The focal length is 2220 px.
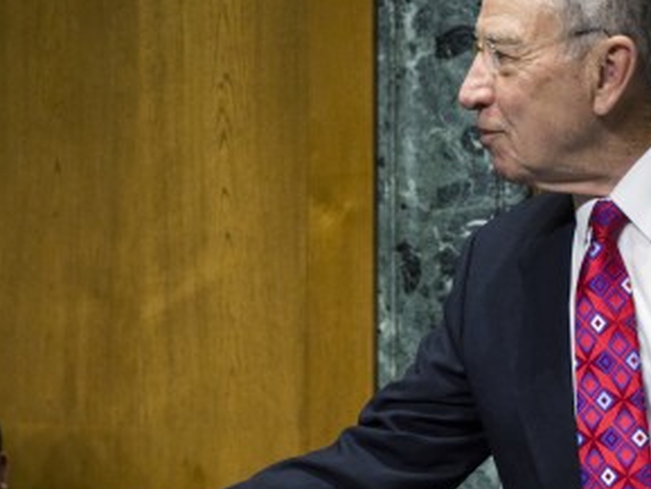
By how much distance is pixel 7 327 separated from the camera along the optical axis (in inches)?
196

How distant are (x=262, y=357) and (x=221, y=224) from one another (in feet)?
0.98

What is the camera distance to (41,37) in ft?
16.2

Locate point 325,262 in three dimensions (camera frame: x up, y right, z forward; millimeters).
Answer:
(-37, 0, 4567)

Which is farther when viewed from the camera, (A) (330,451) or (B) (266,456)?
(B) (266,456)

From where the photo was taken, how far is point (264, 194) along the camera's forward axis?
4653 millimetres

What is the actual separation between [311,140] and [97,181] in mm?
551

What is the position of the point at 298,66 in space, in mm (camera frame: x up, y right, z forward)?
(371, -56, 4618)

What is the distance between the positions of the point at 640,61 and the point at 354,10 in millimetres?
1832

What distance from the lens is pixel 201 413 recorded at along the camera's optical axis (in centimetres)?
472

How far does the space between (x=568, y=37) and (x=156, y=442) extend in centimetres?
220

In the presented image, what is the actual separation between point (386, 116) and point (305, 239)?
32 cm

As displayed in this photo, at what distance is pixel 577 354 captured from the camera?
2.68 metres

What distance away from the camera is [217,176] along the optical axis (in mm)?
4714

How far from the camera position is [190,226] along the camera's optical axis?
187 inches

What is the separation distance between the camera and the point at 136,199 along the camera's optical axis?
190 inches

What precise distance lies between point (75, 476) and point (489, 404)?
218 centimetres

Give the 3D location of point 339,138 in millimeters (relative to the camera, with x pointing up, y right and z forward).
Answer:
(218, 28, 4559)

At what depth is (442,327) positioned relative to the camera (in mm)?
3072

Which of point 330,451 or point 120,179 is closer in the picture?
point 330,451
